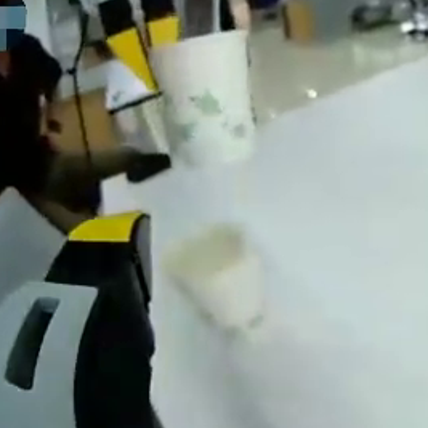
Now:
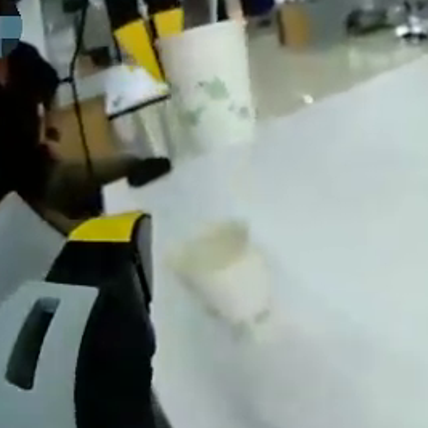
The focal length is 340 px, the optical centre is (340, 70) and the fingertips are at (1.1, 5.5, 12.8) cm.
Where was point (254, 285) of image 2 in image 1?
[249, 289]
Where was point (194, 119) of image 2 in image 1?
[186, 133]
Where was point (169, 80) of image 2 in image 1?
[161, 90]
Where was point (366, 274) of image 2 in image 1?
[364, 278]
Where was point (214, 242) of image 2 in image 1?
[210, 245]
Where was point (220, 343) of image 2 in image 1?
[212, 348]
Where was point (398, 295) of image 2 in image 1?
[396, 300]
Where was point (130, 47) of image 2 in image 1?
[123, 55]
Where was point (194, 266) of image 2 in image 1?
[190, 270]
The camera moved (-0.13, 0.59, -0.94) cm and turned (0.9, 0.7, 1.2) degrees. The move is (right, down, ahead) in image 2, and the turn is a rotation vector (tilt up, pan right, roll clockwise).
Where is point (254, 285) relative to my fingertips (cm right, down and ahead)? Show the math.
Same point in image 1: (249, 289)
Lens distortion: too large to triangulate
Depth ≈ 22.4 cm
Right of the camera ≈ -6.8 cm
Down from the camera ≈ 17.0 cm
From the fingertips = (right, down, depth) - fingertips = (-6.8, 17.0, 22.4) - (1.1, 5.5, 12.8) = (-7.9, 11.5, 9.6) cm
Between the fingers? no
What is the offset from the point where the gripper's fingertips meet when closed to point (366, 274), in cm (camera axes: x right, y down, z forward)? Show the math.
Same point in image 1: (364, 278)
Lens distortion: too large to triangulate
Depth ≈ 30.2 cm
Right of the camera ≈ 2.6 cm
Down from the camera ≈ 20.9 cm
From the fingertips = (right, down, depth) - fingertips = (2.6, 20.9, 30.2) - (1.1, 5.5, 12.8) = (1.5, 15.4, 17.4) cm
Between the fingers? no
